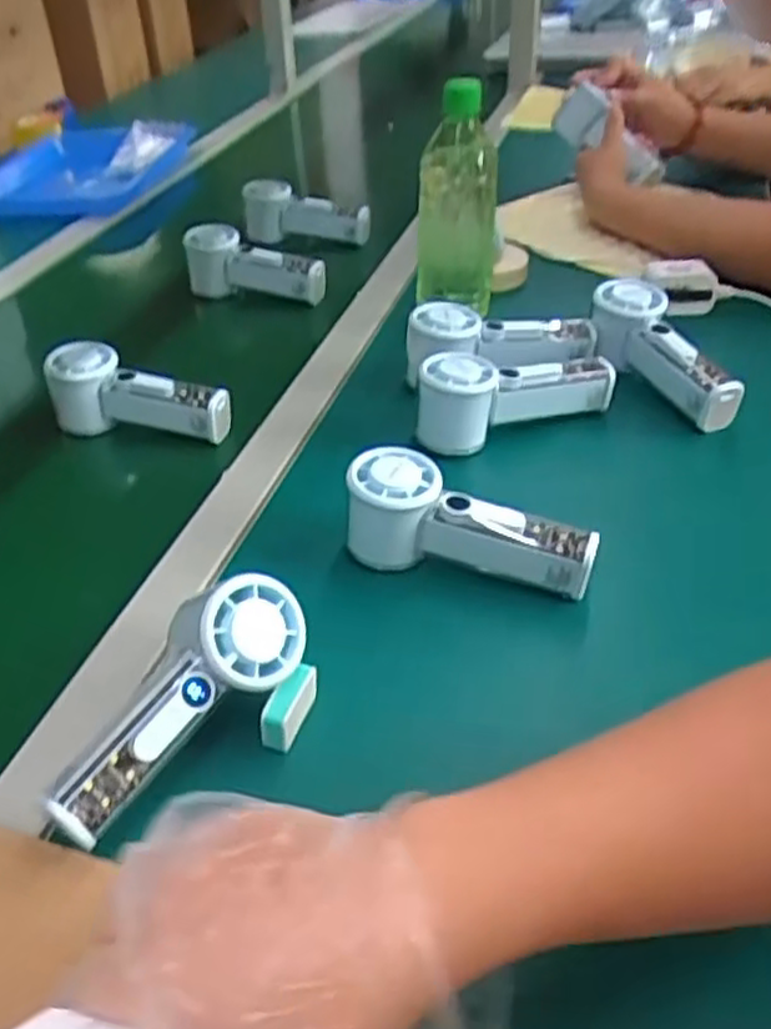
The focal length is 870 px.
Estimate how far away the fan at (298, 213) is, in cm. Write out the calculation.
Opposite edges: (243, 211), (370, 213)
True span ~ 15.2 cm
Span in pixels = sqrt((370 - 243)**2 + (213 - 211)**2) = 127 px
Depth = focal length * true span / span in pixels = 870 * 15.2 / 127 = 104.1 cm
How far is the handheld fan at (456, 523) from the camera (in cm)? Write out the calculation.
Opposite edges: (347, 498), (600, 538)
True span ~ 15.9 cm
Span in pixels = sqrt((600 - 347)**2 + (538 - 498)**2) = 256 px
Depth = focal length * true span / span in pixels = 870 * 15.9 / 256 = 54.0 cm
